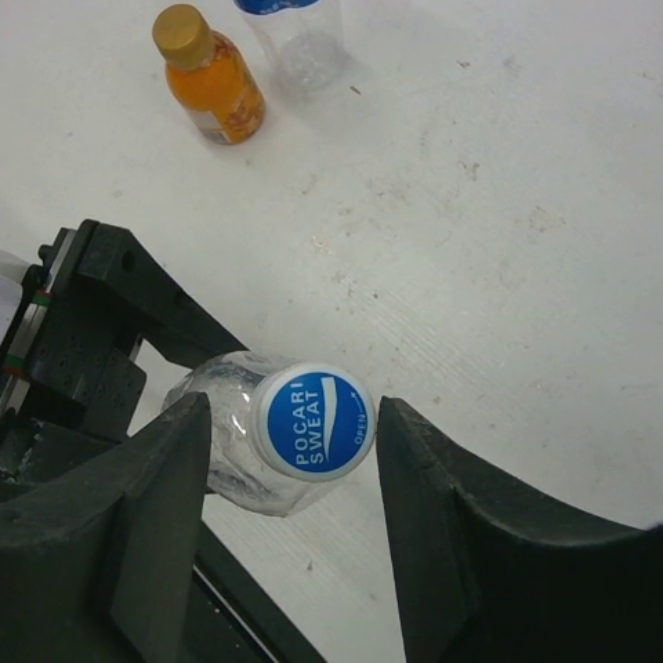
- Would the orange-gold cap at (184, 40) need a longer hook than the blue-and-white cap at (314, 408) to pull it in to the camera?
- Yes.
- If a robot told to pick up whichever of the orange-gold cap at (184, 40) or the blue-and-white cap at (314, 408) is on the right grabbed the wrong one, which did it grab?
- The orange-gold cap.
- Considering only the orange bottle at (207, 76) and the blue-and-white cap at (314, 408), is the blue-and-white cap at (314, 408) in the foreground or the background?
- The foreground.
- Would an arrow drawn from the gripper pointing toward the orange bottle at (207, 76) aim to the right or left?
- Left.
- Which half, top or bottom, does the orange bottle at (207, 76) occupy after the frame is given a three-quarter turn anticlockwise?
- Top.
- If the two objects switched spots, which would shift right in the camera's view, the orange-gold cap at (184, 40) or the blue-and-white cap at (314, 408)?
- The orange-gold cap.
